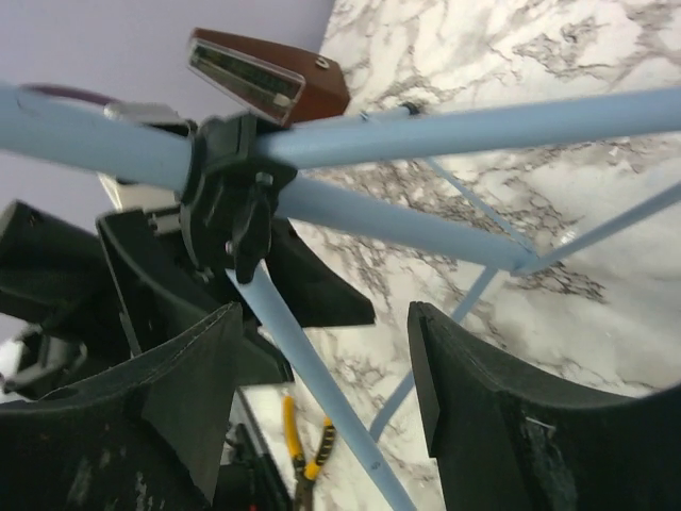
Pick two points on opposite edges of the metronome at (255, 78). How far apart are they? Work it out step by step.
True size ≈ 20.4 cm
Endpoints: (189, 63), (349, 100)
Apparent size = √((349 - 189)² + (100 - 63)²) = 164 px
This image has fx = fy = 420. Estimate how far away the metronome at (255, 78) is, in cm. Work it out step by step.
Distance from the camera = focal length × true size / apparent size = 420 × 20.4 / 164 = 52.2 cm
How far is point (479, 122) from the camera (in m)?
0.124
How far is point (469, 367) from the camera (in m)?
0.086
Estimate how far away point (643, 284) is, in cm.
23.9
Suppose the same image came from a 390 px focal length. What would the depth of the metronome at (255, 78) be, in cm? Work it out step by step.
Distance from the camera = focal length × true size / apparent size = 390 × 20.4 / 164 = 48.5 cm
